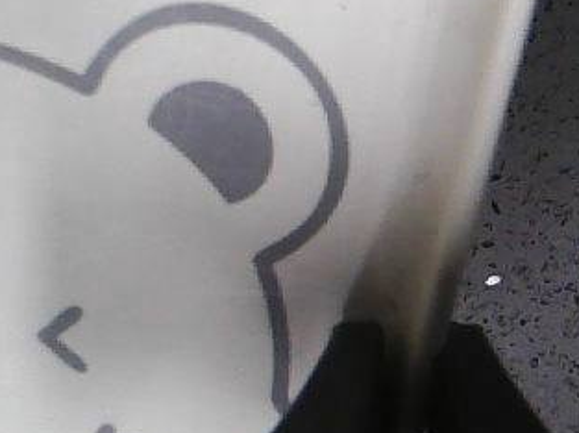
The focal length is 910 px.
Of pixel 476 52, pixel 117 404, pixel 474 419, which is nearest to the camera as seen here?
pixel 474 419

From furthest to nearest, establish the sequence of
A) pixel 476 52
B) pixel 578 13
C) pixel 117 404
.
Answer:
pixel 578 13
pixel 117 404
pixel 476 52

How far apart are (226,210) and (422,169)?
2.7 cm

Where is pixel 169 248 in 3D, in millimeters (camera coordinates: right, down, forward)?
(-16, 4, 129)

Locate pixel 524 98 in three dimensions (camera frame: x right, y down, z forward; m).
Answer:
(0.069, -0.035, 0.264)

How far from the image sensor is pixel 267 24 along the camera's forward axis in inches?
4.69

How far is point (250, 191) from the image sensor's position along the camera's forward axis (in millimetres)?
125

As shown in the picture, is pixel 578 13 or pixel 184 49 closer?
pixel 184 49

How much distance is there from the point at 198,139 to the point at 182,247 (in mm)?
15

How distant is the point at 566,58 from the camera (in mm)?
262

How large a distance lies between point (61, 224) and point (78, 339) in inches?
0.66

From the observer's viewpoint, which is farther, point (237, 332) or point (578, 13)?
point (578, 13)

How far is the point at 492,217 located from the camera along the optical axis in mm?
270

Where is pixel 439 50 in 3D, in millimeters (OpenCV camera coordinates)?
(19, -21, 116)

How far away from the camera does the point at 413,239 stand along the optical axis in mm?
122

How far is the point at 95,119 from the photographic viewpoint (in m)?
0.126

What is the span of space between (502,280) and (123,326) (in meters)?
0.164

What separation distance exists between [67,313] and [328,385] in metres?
0.050

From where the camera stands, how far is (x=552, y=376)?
272 mm

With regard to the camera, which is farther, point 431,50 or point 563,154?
point 563,154

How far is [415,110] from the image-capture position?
4.67 inches

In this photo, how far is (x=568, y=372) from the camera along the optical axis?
271 mm

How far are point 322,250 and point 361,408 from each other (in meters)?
0.034
